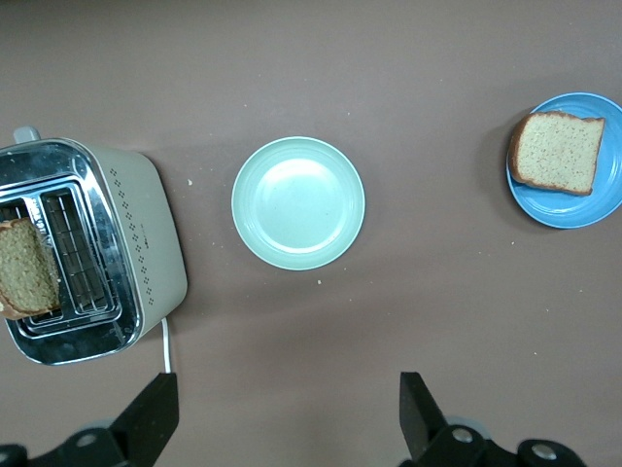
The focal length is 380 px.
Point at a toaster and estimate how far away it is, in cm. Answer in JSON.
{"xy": [93, 199], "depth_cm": 40.5}
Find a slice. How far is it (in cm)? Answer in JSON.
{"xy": [556, 145], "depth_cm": 53.6}
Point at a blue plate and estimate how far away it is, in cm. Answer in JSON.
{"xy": [558, 209], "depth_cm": 57.6}
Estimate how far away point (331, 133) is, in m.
0.57
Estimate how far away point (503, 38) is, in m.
0.55
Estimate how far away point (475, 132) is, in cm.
57.2
